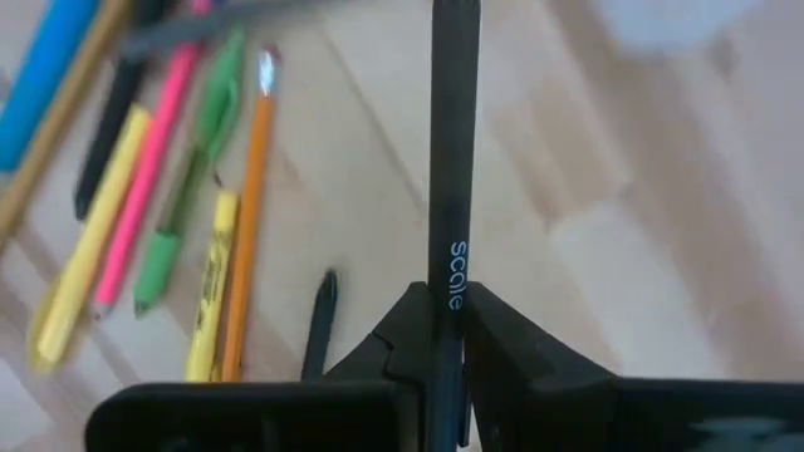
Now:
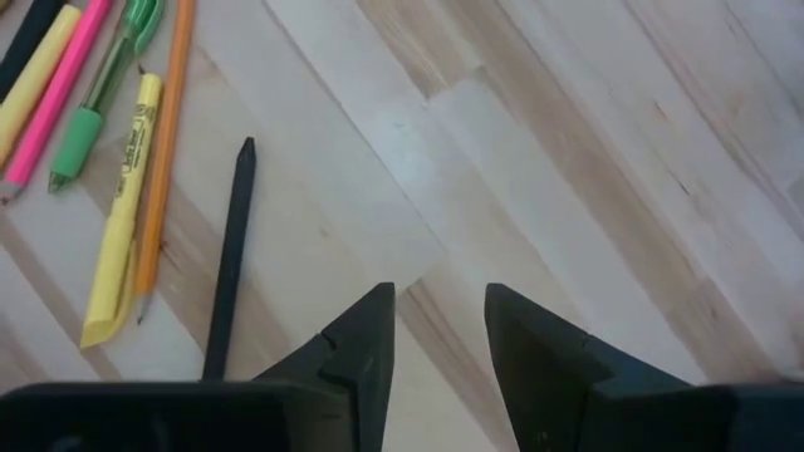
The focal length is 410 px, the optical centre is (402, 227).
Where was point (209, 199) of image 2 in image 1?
[287, 327]
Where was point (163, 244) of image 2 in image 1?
[244, 366]
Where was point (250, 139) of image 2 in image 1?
[332, 273]
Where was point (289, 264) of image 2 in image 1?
hidden
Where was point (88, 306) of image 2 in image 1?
hidden
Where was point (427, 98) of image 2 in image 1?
[548, 227]
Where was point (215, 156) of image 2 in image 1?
[294, 282]
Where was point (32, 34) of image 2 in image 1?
[105, 144]
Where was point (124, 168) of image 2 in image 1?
[203, 302]
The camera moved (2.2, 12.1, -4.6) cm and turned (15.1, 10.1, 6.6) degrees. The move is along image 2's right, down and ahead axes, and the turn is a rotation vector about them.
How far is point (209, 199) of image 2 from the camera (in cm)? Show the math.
Same point in image 1: (287, 327)
Lens distortion: small
With the camera's turn undone = (287, 327) rotated by (-15.1, -10.1, -6.6) degrees = (206, 486)
Disparity in y = 486 - 199 = 287 px
Pixels from centre = 486 - 227 = 259 px
Depth = (focal length * move down - pixels from centre * move ahead) / disparity = (410 * 12.1 - 259 * (-4.6)) / 287 = (4961 - (-1191.4)) / 287 = 6152.4 / 287 = 21.4 cm
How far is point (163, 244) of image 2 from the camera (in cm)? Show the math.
Same point in image 1: (244, 366)
Lens distortion: small
With the camera's turn undone = (244, 366) rotated by (-15.1, -10.1, -6.6) degrees = (149, 552)
Disparity in y = 552 - 244 = 308 px
Pixels from centre = 552 - 227 = 325 px
Depth = (focal length * move down - pixels from centre * move ahead) / disparity = (410 * 12.1 - 325 * (-4.6)) / 308 = (4961 - (-1495)) / 308 = 6456 / 308 = 21.0 cm
